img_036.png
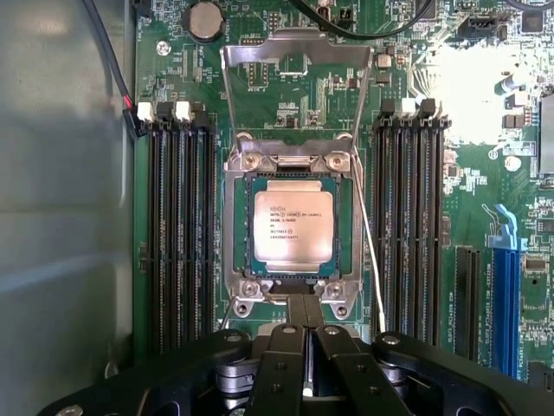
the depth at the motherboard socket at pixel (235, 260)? around 19.2 centimetres
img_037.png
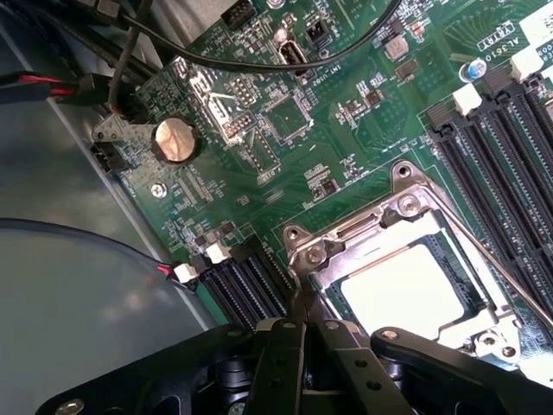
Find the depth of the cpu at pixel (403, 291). around 14.8 centimetres
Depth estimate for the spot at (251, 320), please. around 17.3 centimetres
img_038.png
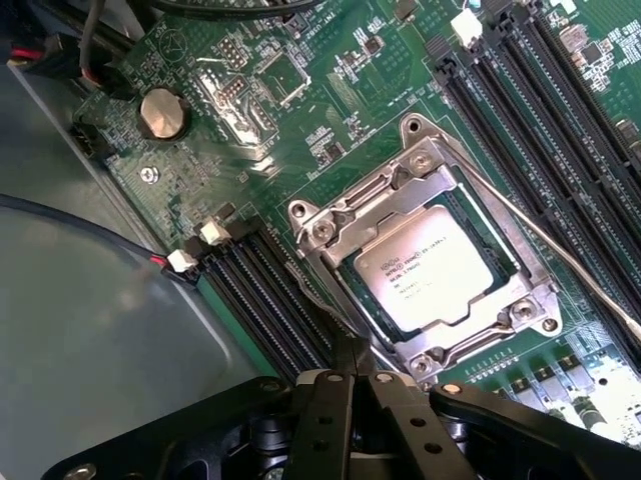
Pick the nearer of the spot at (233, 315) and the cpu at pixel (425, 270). the cpu at pixel (425, 270)
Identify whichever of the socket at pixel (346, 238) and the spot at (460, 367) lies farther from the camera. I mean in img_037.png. the socket at pixel (346, 238)
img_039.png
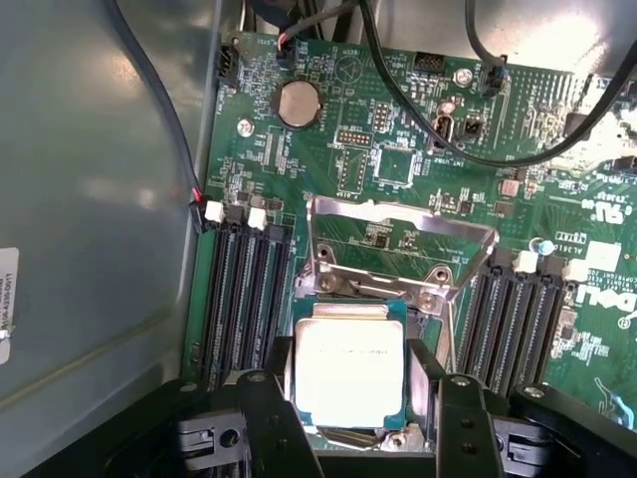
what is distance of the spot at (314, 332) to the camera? around 14.4 centimetres
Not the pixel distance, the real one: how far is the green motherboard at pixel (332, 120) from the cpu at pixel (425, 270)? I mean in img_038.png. around 6.9 centimetres
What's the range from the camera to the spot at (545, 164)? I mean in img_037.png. around 13.0 centimetres
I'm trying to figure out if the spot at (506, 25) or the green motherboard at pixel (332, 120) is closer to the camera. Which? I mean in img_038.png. the spot at (506, 25)
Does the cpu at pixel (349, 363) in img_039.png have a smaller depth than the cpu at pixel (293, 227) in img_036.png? yes
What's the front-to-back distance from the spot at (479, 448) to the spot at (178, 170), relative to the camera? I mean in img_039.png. around 9.6 centimetres
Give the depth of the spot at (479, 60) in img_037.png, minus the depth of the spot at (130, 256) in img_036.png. -6.8 centimetres
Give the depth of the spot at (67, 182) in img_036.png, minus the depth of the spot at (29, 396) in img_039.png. 3.1 centimetres
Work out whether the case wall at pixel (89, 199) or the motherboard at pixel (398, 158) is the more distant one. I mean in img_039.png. the motherboard
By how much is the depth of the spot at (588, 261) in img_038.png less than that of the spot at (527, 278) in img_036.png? 4.5 centimetres
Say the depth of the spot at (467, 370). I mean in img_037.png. around 8.2 centimetres
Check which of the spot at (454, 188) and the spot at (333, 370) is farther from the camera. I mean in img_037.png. the spot at (454, 188)
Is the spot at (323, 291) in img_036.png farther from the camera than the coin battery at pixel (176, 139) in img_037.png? yes
